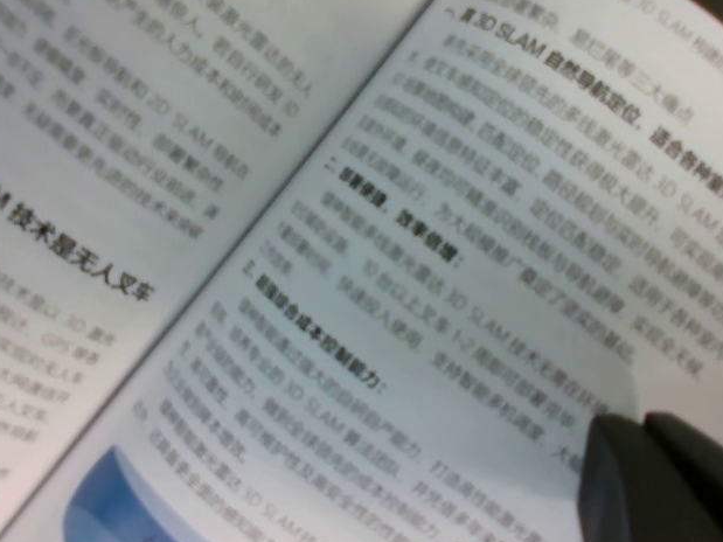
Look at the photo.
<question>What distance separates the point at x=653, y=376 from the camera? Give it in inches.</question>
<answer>4.5 inches</answer>
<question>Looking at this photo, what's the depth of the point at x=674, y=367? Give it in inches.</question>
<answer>4.6 inches</answer>
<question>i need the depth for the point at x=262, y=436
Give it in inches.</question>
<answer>4.9 inches</answer>
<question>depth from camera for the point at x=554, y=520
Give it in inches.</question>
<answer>4.6 inches</answer>
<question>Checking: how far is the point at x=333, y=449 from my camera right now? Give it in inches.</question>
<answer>4.8 inches</answer>
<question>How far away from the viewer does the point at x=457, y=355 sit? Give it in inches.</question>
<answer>4.7 inches</answer>
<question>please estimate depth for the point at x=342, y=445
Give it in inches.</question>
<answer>4.8 inches</answer>
